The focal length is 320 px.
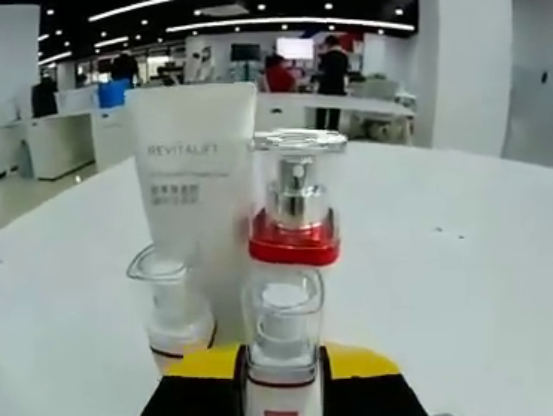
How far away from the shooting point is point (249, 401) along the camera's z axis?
11.4 centimetres

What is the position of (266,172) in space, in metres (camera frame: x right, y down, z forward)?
(-0.004, -0.014, 0.124)

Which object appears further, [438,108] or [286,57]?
[286,57]

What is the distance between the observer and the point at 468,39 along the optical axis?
184.3cm

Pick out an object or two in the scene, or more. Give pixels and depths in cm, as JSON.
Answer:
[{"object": "shared bottles", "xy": [286, 290], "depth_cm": 11.4}]

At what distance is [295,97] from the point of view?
106.55 inches

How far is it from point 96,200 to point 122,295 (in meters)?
0.296

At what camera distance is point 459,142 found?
7.162 feet

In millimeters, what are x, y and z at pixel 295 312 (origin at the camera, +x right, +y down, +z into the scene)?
(7, 35, 103)

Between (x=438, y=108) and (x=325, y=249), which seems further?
(x=438, y=108)

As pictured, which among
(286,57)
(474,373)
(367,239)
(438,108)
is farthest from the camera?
(286,57)

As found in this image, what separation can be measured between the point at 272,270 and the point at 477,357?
0.204 metres

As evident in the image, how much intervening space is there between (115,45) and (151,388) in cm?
635.1

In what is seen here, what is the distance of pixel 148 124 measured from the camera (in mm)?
122

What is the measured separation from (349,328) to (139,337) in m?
0.175

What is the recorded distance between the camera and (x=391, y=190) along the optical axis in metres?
0.548

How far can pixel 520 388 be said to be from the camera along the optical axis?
15.7 centimetres

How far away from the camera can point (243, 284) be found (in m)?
0.131
